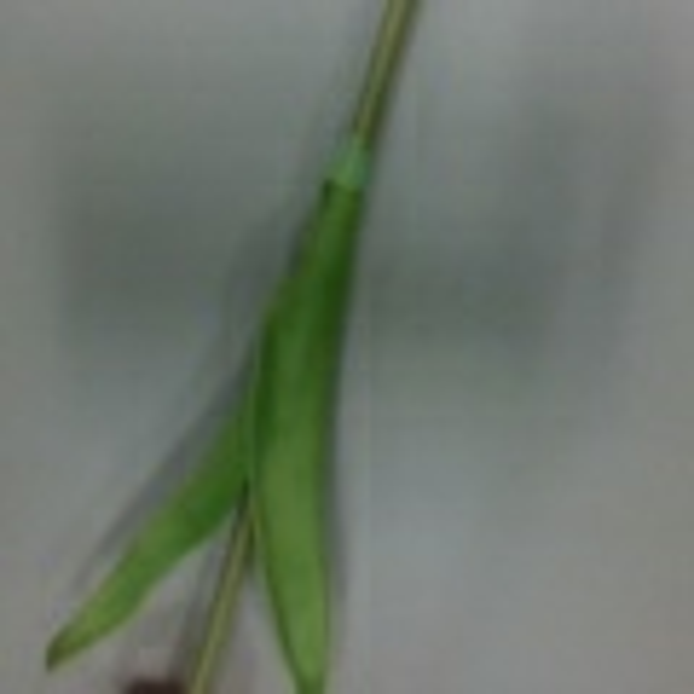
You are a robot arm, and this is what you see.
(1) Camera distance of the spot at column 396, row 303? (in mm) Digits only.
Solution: 180
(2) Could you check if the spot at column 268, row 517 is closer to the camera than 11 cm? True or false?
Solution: false
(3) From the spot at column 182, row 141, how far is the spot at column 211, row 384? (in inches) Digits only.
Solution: 2.0
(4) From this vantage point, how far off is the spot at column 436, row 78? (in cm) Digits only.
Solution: 16.6
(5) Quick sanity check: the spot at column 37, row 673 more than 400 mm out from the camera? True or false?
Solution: false
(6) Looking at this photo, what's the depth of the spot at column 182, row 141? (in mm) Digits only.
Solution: 170
